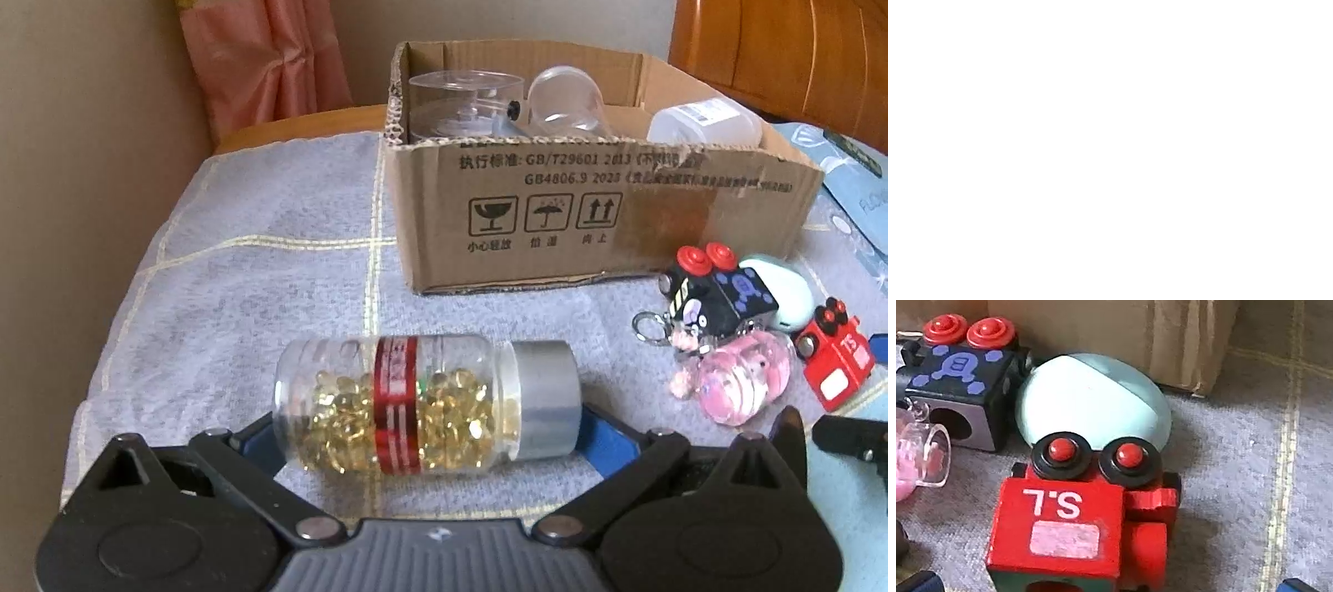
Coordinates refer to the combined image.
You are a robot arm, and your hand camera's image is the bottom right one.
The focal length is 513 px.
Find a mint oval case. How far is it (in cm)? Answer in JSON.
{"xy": [1094, 403], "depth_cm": 17.6}
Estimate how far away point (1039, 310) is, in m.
0.196
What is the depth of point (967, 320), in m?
0.211
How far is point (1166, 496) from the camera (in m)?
0.143
